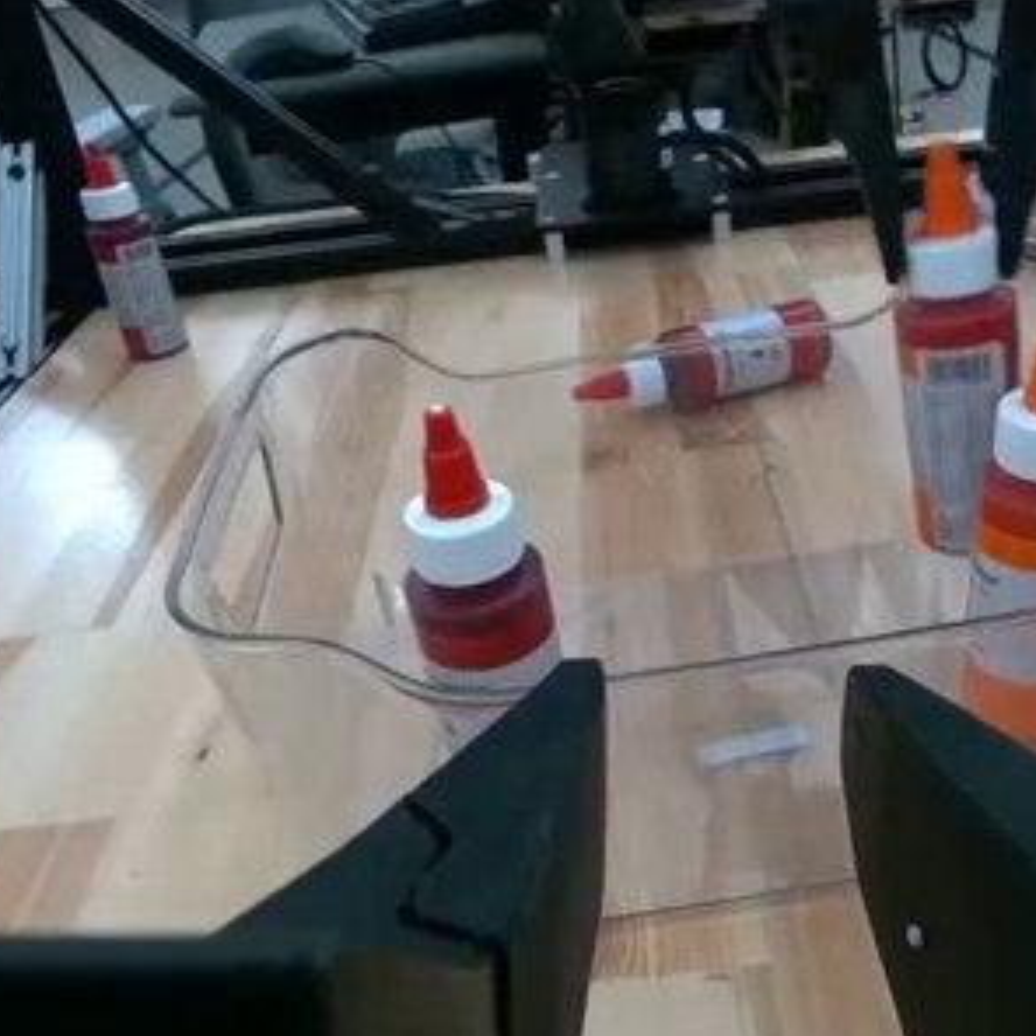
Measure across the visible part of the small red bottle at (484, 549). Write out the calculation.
Actual size ≈ 2.7 cm
Edges: (412, 568), (528, 539)
Apparent size = √((528 − 412)² + (568 − 539)²) = 120 px
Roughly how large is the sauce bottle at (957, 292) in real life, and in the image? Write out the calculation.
Actual size ≈ 11.6 cm
Edges: (957, 152), (957, 551)
Apparent size = 551 − 152 = 399 px
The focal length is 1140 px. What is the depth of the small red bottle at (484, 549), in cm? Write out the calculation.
Depth = focal length × actual size ÷ apparent size = 1140 × 2.7 ÷ 120 = 25.6 cm
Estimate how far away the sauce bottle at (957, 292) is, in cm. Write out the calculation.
Depth = focal length × actual size ÷ apparent size = 1140 × 11.6 ÷ 399 = 33.1 cm
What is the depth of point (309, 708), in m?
0.24
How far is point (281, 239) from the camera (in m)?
0.78
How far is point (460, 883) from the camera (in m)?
0.07
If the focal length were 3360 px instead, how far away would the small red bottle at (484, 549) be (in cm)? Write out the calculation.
Depth = focal length × actual size ÷ apparent size = 3360 × 2.7 ÷ 120 = 75.6 cm
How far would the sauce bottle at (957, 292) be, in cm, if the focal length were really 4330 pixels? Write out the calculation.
Depth = focal length × actual size ÷ apparent size = 4330 × 11.6 ÷ 399 = 125.9 cm
